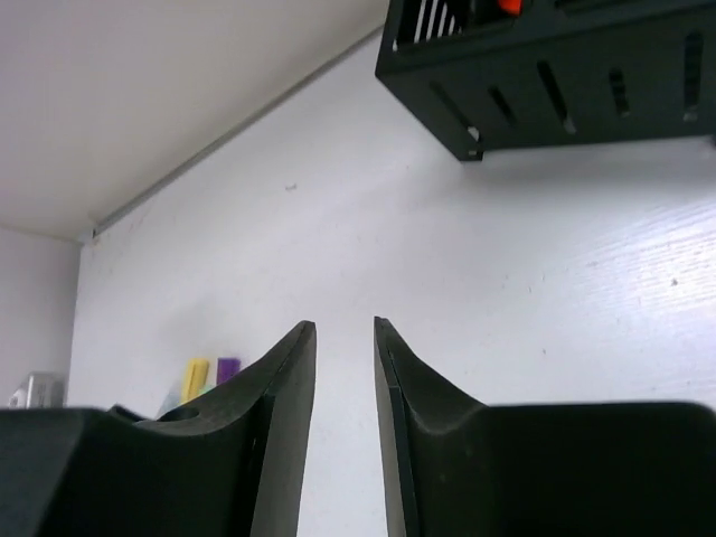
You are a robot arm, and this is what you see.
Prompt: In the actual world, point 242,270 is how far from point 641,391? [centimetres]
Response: 39.5 centimetres

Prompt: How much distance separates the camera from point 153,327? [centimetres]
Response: 58.8 centimetres

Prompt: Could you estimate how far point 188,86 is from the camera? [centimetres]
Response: 51.7 centimetres

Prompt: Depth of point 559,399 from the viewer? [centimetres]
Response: 28.5 centimetres

